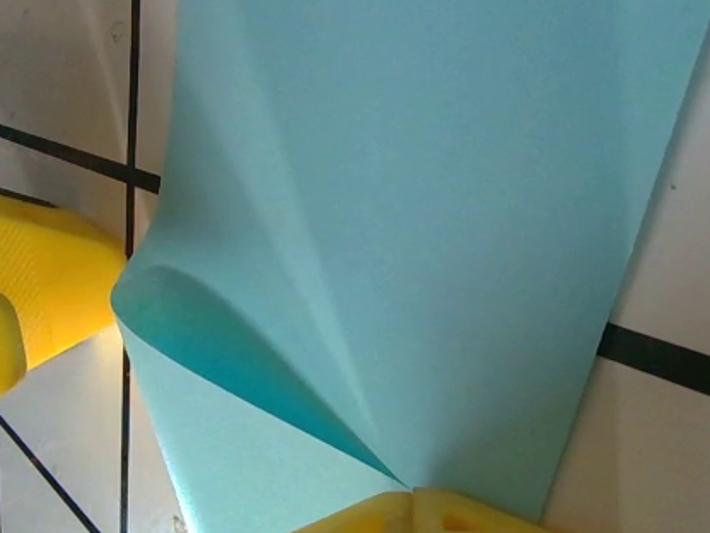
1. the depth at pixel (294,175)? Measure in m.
Its depth is about 0.110m.
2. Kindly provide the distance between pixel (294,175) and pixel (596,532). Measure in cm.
Approximately 6.8cm.
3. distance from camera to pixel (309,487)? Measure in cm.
About 11.3cm from the camera.
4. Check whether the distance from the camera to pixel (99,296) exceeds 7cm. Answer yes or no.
yes
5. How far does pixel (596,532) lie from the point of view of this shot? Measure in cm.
Roughly 7.6cm.
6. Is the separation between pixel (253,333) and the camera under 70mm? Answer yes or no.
no
